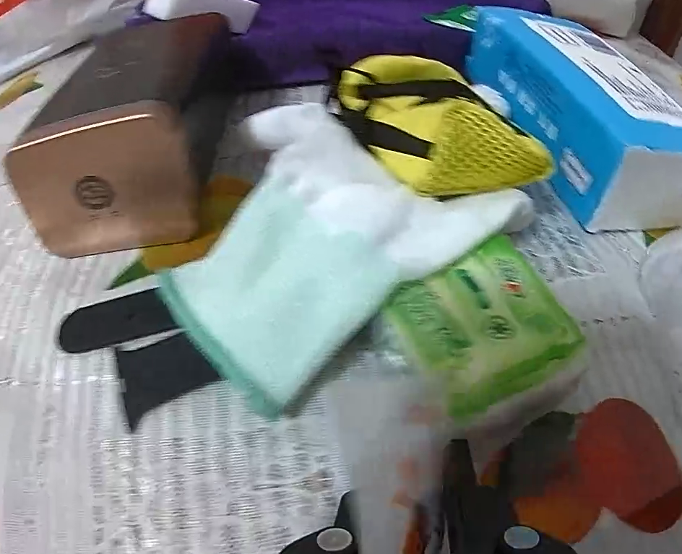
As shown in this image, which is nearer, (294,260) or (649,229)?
(294,260)

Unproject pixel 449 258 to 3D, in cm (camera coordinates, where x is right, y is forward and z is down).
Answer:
(3.4, 13.7, -0.6)

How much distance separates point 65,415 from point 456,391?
13.2 cm

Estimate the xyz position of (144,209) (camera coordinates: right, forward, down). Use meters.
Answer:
(-0.080, 0.167, -0.029)

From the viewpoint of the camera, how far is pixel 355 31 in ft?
0.797

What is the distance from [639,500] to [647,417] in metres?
0.034

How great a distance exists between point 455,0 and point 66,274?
422 millimetres

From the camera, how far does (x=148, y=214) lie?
169 millimetres

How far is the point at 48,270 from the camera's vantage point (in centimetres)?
17.3

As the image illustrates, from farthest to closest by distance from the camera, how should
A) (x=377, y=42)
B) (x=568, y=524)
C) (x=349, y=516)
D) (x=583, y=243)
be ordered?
(x=377, y=42) → (x=583, y=243) → (x=568, y=524) → (x=349, y=516)

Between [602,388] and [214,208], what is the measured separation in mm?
177

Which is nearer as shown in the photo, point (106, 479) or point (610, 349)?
point (106, 479)

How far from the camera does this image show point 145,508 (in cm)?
11.2

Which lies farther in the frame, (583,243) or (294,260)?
(583,243)

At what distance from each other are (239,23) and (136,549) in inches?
14.03

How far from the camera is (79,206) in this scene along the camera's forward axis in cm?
15.9

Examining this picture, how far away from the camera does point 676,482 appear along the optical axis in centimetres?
11.0

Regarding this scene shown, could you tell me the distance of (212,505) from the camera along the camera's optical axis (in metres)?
0.114

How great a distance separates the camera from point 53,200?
0.154m

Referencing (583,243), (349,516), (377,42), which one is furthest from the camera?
(377,42)

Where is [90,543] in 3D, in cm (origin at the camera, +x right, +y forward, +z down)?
(-8.2, 10.2, 7.5)

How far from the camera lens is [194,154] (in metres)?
0.167

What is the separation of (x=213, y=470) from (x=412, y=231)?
0.319ft
